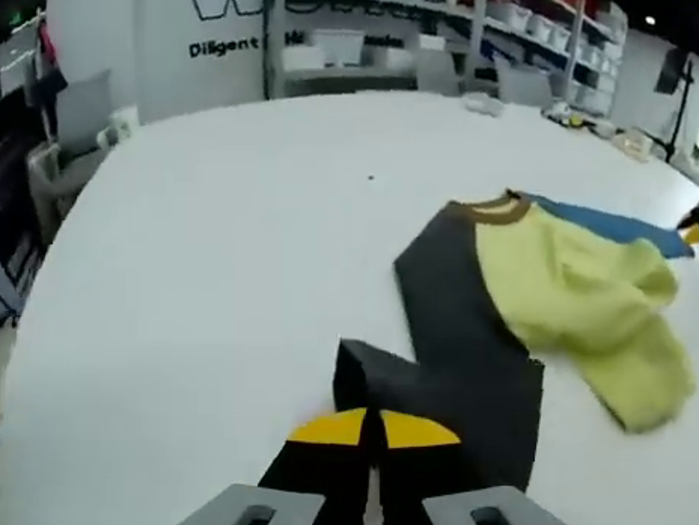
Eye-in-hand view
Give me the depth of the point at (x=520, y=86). The distance between the lens and the point at (x=520, y=86) is 125.3 centimetres.
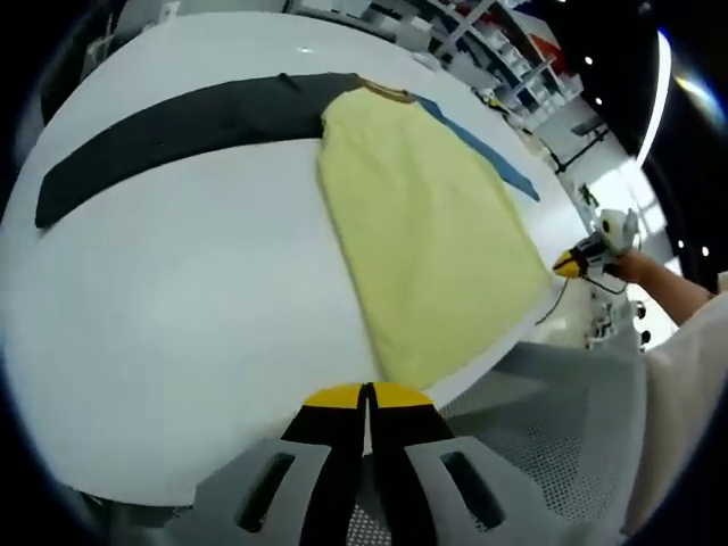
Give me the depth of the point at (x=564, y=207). The distance between the lens and the point at (x=564, y=207) is 86.6 centimetres.
